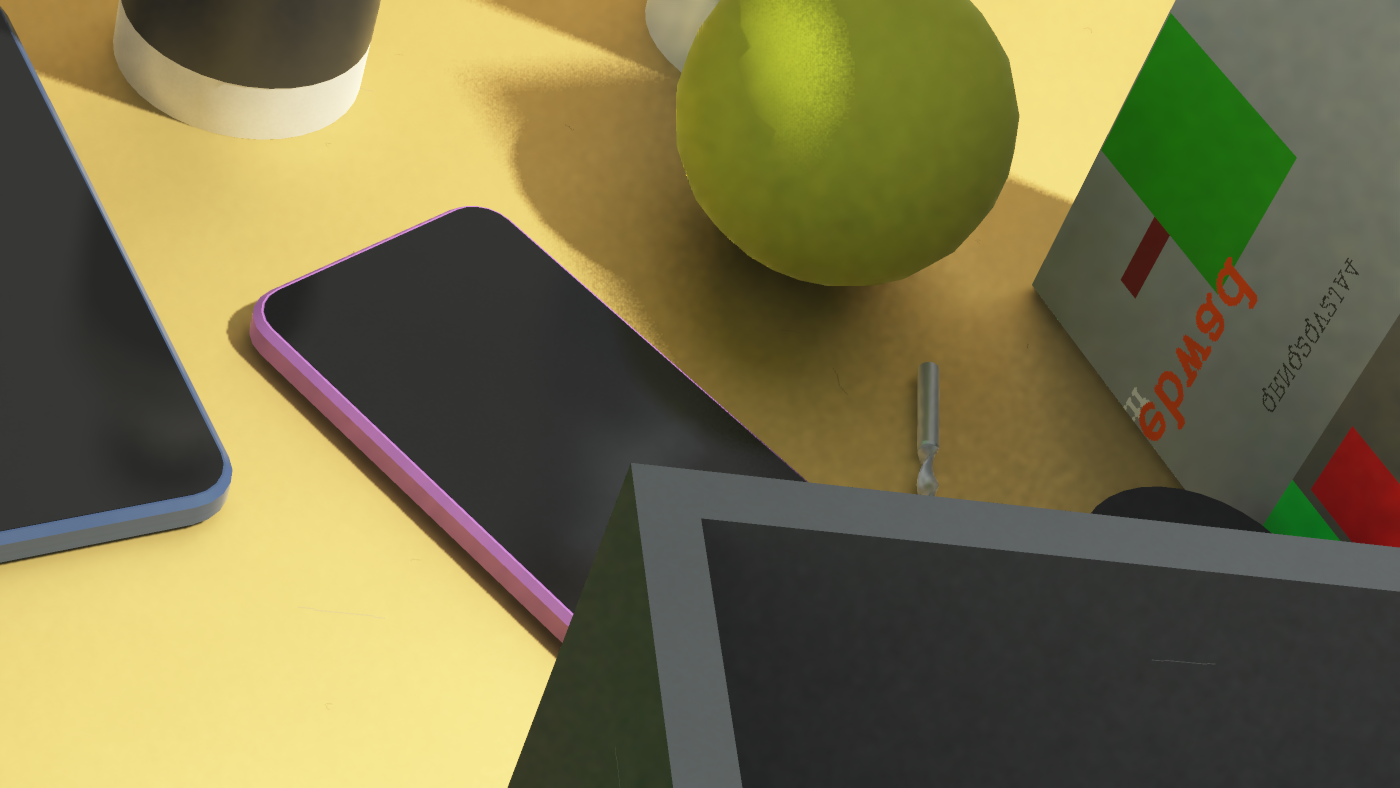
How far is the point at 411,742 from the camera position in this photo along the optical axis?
45.9cm

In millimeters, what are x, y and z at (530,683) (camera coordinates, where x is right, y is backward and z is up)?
(-32, -477, -55)

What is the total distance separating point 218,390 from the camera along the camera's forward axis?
0.508m

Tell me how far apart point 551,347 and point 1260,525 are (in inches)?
6.23

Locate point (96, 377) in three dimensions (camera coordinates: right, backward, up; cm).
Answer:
(-11.9, -49.0, 0.3)

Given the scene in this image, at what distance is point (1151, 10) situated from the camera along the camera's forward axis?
716 millimetres

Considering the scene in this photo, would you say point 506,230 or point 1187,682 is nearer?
point 1187,682

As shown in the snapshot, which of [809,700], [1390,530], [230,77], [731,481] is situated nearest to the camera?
[731,481]

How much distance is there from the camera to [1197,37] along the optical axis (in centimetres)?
54.5

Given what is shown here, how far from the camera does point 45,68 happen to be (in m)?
0.563

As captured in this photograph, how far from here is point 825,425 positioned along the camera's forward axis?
21.73 inches

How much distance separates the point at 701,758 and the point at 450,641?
0.546 ft

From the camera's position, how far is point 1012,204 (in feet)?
2.067

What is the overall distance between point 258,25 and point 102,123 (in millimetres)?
44

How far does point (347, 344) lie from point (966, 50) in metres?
0.150

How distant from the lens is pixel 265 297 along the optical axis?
0.520 meters

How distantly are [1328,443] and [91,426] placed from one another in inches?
10.05

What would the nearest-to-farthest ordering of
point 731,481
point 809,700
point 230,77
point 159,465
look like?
point 731,481 < point 809,700 < point 159,465 < point 230,77

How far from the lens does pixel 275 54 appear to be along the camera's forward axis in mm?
550

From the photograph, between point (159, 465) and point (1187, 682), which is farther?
point (159, 465)

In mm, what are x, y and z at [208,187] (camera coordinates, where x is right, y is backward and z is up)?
(-109, -550, 46)

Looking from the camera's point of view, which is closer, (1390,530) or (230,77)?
(1390,530)

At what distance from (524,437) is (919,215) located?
10.3 cm
